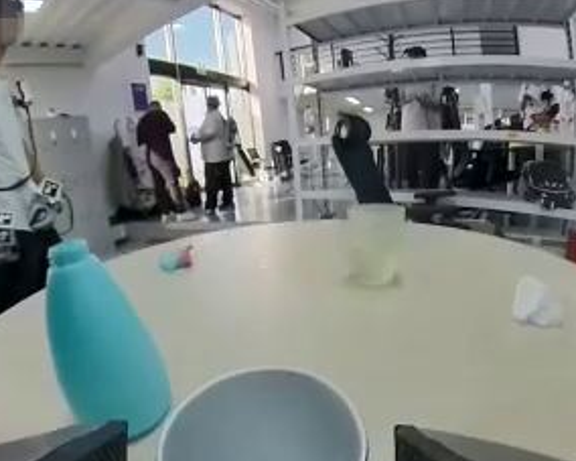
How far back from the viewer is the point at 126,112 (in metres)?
4.427

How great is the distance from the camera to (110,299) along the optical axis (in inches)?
6.82

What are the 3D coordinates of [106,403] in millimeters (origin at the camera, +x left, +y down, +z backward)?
(122, 115, -164)

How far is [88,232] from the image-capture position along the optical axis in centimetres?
352.6

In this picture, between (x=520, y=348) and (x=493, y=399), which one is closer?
(x=493, y=399)

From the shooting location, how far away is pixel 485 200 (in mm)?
1770

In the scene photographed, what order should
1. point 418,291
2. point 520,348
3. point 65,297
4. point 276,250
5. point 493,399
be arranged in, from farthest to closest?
point 276,250
point 418,291
point 520,348
point 493,399
point 65,297

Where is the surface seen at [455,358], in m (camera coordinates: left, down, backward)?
(-0.157, 0.111, -0.253)

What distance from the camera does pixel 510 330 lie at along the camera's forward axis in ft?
0.939

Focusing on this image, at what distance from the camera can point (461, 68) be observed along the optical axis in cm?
173.2

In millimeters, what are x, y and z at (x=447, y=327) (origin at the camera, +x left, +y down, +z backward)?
(-173, 98, -303)

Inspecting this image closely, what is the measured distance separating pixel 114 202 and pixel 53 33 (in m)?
2.501

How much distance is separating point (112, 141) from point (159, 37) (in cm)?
235.7

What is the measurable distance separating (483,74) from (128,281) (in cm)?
232.9

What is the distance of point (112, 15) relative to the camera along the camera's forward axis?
3003 mm

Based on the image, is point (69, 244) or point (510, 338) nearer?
point (69, 244)

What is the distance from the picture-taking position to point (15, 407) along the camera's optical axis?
7.49 inches

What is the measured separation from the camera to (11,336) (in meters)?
0.317

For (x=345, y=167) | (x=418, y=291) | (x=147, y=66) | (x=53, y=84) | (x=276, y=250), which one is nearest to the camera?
(x=418, y=291)

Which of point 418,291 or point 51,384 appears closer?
point 51,384

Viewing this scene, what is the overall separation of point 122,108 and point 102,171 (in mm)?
1102

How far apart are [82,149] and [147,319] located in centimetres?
409.1

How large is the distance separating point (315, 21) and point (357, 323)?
229.9 centimetres
